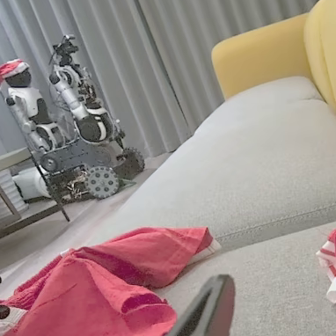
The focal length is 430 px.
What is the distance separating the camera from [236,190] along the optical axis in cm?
75.1

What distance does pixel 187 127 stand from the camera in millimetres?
3967

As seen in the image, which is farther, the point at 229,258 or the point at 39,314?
the point at 229,258

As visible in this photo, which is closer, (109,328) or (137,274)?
(109,328)

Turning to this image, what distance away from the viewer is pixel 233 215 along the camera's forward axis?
26.91 inches

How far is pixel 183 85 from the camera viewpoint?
12.790 ft

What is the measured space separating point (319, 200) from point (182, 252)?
0.262 meters

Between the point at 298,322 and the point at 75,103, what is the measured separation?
116.36 inches

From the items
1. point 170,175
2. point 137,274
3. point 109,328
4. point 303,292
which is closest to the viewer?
point 303,292

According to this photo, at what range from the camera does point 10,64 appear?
3881mm

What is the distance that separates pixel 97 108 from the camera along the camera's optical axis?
3.245 metres

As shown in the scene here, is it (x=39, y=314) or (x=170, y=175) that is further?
(x=170, y=175)

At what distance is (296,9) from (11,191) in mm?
2527

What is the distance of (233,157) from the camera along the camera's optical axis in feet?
3.150

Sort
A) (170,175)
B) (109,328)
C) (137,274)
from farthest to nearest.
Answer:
1. (170,175)
2. (137,274)
3. (109,328)

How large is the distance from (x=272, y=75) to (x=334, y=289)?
8.813 ft

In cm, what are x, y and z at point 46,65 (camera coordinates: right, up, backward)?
(-90.1, 77.8, -412.3)

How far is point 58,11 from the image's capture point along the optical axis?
13.097 ft

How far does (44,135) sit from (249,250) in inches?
138.71

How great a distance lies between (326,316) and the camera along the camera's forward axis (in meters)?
0.275

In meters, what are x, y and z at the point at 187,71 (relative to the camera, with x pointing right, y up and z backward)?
(0.175, 0.770, -3.863)

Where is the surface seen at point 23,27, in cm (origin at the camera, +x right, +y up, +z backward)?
(-104.2, 104.3, -409.6)

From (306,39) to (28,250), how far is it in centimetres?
183.0
